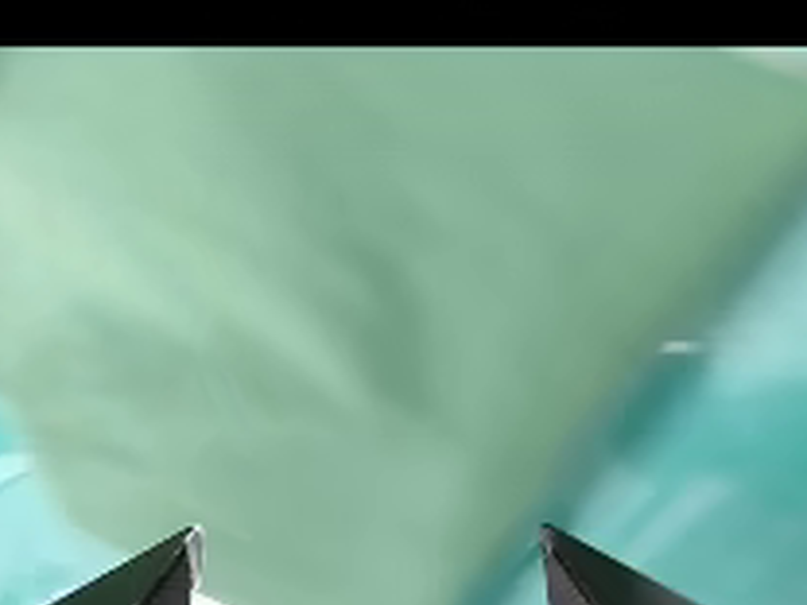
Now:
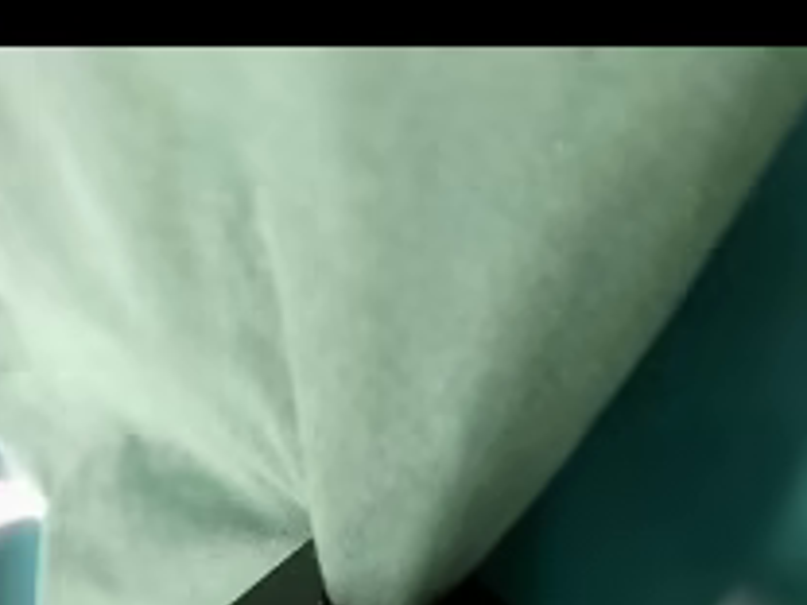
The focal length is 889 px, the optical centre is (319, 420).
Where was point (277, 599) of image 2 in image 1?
on the gripper
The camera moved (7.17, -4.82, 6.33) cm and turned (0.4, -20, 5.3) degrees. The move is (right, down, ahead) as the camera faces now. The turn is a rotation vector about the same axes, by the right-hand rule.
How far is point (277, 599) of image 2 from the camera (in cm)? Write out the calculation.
Same point in image 1: it moves with the camera, so can't triangulate
Depth ≈ 13.3 cm
